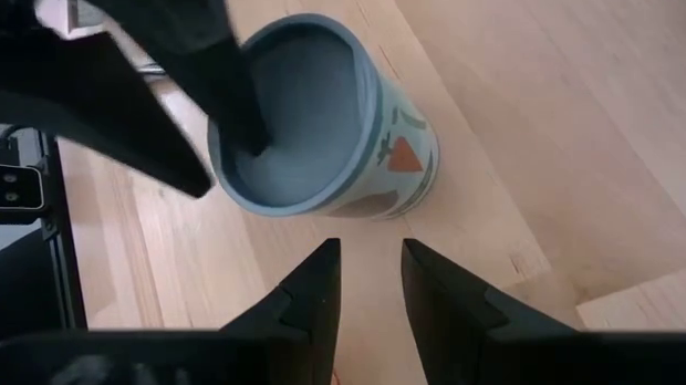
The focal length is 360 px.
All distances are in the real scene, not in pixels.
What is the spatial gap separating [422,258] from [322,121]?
0.173 feet

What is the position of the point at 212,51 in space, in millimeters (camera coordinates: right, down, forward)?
(-37, -40, 100)

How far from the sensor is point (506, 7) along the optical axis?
0.536 ft

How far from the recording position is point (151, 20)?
8.5cm

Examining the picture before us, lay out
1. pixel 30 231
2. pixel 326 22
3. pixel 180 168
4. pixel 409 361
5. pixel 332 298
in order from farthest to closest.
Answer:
pixel 30 231
pixel 409 361
pixel 180 168
pixel 326 22
pixel 332 298

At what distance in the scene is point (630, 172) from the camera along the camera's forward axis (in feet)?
0.45

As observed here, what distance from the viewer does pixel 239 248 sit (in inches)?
8.76

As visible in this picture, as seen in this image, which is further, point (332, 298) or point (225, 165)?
point (225, 165)

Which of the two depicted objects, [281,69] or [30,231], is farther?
[30,231]

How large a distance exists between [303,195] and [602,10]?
0.474 feet

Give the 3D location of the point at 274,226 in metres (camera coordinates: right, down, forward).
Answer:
(-0.040, 0.020, 0.212)

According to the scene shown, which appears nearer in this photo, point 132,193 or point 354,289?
point 354,289

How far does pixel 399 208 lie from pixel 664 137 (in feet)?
0.33

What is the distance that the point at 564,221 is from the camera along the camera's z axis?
0.14 meters

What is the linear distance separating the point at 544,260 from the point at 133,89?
17.3 centimetres

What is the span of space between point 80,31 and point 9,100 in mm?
258

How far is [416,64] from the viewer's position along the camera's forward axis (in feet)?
0.59

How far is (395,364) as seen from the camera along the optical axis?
0.17 m

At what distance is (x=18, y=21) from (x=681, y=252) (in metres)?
0.23

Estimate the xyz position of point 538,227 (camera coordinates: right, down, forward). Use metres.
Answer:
(0.081, 0.015, 0.149)

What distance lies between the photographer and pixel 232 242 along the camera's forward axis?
22.5 cm

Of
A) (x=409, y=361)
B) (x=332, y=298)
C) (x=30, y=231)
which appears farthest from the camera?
(x=30, y=231)

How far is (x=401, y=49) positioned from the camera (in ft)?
0.61
